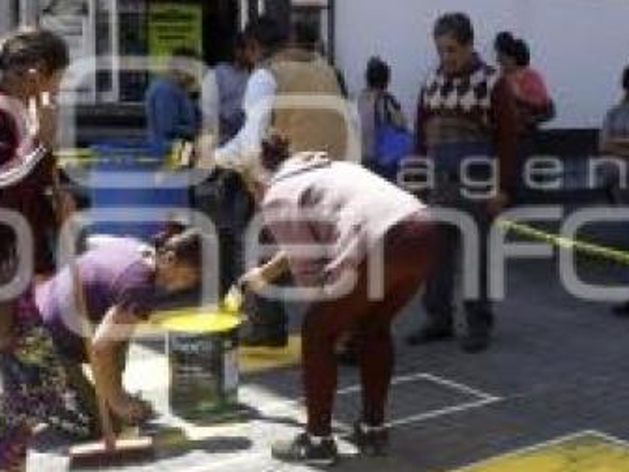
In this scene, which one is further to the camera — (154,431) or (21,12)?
(21,12)

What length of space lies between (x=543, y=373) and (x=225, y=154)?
206 centimetres

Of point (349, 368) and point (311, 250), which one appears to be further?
point (349, 368)

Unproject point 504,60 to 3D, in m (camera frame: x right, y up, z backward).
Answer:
(1.42, 1.32, -8.96)

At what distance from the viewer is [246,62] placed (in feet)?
26.9

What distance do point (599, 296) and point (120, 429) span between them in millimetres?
3936

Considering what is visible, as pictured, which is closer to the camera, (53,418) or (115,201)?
(53,418)

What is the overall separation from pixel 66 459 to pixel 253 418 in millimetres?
882

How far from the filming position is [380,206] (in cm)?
466

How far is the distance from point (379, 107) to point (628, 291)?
2614mm

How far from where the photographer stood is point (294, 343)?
709cm

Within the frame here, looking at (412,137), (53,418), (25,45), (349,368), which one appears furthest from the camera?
(412,137)

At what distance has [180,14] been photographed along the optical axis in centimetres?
1130

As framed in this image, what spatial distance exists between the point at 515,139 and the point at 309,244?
2.41 meters

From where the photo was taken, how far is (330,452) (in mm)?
5031

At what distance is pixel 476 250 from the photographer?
6.85 m

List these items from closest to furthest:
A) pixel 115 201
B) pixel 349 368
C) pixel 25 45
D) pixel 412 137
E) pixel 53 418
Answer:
pixel 25 45 → pixel 53 418 → pixel 349 368 → pixel 115 201 → pixel 412 137

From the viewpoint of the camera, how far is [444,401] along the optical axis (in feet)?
19.5

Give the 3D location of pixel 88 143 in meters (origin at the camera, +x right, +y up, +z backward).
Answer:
(-1.99, 0.83, -11.00)

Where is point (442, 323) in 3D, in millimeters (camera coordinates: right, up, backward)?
(754, -511, -7083)

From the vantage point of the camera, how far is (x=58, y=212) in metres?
4.43

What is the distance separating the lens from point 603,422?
555 centimetres

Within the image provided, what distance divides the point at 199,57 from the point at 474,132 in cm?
510
